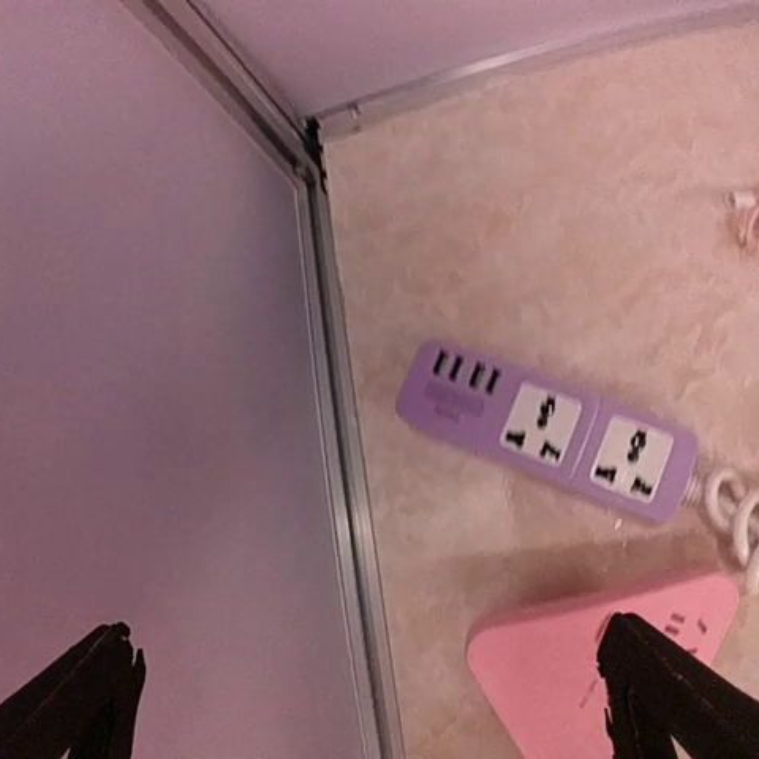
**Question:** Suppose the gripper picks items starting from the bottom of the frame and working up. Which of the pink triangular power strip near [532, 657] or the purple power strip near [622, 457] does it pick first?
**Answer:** the pink triangular power strip

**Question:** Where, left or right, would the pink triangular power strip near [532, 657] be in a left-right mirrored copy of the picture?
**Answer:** left

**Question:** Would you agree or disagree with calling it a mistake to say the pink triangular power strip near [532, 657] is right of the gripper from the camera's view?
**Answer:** disagree

